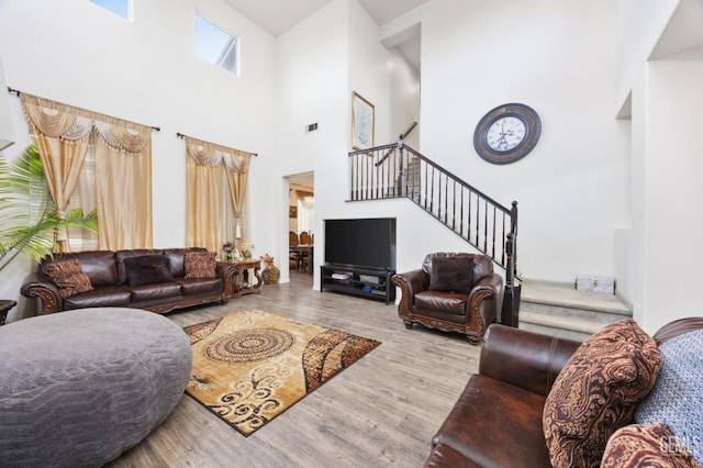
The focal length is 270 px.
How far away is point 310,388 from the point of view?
6.61 ft

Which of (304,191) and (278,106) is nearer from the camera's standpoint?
(278,106)

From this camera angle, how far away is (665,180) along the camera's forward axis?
2.21 m

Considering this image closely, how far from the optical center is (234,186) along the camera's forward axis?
5.27 m

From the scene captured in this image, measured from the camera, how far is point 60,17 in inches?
136

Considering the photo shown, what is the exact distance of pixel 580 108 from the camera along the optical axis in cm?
380

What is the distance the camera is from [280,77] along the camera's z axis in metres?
6.10

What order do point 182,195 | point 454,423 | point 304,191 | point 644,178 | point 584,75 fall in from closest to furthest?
1. point 454,423
2. point 644,178
3. point 584,75
4. point 182,195
5. point 304,191

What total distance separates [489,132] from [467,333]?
134 inches

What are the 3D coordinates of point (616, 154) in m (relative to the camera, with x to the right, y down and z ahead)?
(3.56, -1.07, 3.57)

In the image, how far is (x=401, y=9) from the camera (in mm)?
5461

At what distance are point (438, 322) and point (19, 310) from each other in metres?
5.00

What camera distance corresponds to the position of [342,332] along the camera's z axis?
3.09 metres

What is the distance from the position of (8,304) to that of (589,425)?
4.52 metres

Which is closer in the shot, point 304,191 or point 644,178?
point 644,178

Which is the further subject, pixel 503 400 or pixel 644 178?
pixel 644 178

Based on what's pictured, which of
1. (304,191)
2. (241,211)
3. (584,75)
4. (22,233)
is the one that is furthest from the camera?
(304,191)

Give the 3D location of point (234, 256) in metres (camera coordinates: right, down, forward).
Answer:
(-2.18, 0.42, 4.95)

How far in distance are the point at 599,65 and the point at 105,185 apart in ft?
23.4

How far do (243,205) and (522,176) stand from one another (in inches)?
202

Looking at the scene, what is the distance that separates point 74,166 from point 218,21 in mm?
3709

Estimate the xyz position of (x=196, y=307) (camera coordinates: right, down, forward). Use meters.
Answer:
(-2.36, 1.11, 4.05)

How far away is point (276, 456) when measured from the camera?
1425 mm
